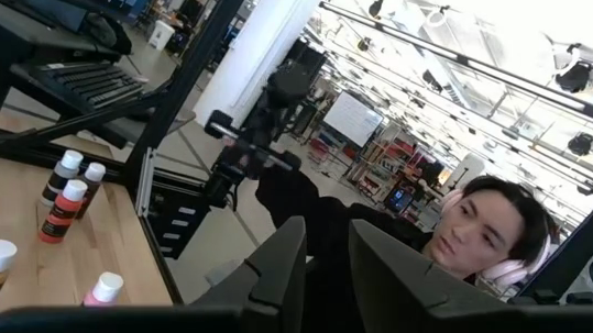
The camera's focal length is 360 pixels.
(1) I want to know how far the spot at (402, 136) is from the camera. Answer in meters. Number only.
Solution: 4.096
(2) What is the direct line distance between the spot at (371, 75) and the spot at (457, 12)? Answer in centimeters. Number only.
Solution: 118.1
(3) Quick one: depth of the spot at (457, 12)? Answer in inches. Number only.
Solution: 133.9
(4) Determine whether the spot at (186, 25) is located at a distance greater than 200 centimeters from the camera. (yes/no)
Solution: Yes.
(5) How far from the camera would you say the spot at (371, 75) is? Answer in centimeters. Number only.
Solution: 433.0
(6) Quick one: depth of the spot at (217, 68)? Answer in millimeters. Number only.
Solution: 3388
